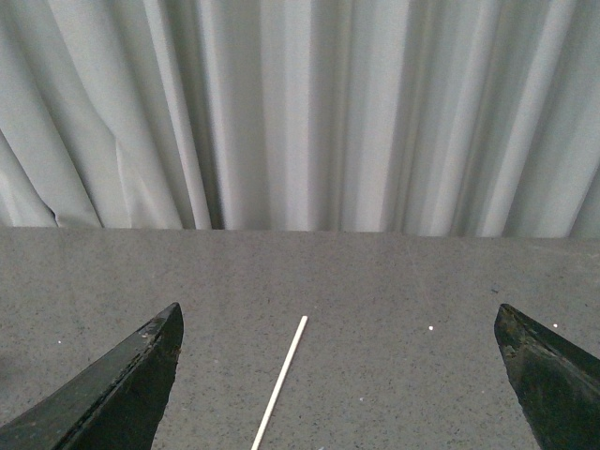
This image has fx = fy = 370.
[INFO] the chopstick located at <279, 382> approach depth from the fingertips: 19.3 cm
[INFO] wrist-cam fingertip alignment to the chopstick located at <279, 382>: left by 3.1 cm, down by 28.0 cm
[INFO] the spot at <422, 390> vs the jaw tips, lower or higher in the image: lower
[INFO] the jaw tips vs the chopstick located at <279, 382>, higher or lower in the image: higher
